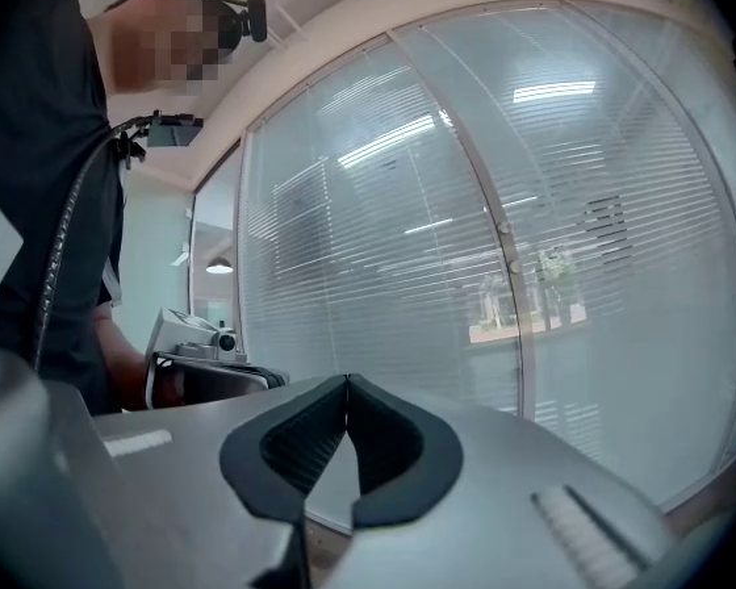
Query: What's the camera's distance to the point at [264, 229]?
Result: The depth is 32in.
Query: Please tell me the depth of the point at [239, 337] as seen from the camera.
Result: Depth: 33in.
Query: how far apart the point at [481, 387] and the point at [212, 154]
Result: approx 87in
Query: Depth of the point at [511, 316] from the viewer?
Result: Around 17in.
